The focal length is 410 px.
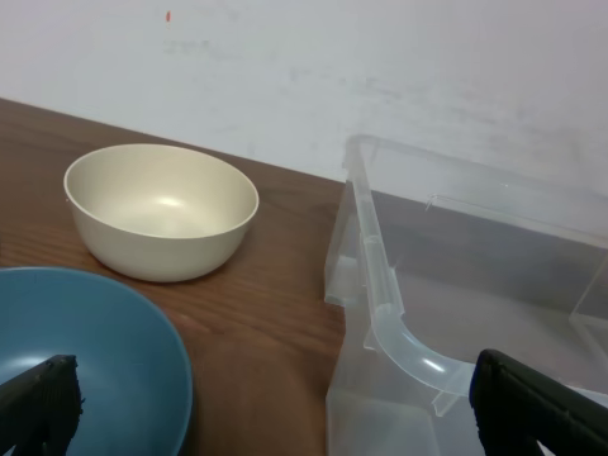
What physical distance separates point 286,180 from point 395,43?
22.1 centimetres

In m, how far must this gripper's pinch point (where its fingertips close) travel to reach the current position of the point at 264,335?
0.239

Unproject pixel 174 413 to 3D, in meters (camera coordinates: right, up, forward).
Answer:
(-0.069, -0.099, 0.212)

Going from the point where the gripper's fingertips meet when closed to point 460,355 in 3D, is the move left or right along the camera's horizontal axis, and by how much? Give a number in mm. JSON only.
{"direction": "right", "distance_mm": 143}

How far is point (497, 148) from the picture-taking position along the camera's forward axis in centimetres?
58.7

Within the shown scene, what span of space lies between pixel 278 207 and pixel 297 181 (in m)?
0.089

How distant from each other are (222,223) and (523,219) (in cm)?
29.7

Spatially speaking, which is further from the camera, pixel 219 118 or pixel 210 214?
pixel 219 118

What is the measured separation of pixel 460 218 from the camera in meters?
0.420

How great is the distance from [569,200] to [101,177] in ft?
1.465

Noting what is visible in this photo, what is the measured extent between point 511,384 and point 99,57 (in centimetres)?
61.6

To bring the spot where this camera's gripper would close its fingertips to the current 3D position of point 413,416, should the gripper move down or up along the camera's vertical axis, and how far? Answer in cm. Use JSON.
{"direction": "down", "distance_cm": 5.5}

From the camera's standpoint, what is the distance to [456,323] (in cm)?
40.2

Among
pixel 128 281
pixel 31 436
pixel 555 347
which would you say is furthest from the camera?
pixel 555 347

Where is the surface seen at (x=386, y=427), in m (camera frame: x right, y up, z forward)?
(0.043, -0.104, 0.218)

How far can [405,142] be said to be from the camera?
586mm

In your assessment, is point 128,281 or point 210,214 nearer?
point 128,281

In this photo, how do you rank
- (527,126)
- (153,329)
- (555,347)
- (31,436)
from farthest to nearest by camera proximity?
(527,126) → (555,347) → (153,329) → (31,436)

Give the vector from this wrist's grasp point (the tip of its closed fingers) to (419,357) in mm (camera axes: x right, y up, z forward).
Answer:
(55, -18, 73)

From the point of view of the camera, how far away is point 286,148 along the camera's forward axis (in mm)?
596

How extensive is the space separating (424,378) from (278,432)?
0.136 m

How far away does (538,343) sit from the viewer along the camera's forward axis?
408mm

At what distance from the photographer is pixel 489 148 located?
1.927 ft

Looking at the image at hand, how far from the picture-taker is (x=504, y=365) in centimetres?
8.2

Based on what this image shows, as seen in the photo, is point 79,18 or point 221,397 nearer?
point 221,397

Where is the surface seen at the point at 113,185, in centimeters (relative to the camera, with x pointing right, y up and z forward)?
(-19.0, 4.2, 39.2)

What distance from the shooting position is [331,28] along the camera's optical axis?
51.5 centimetres
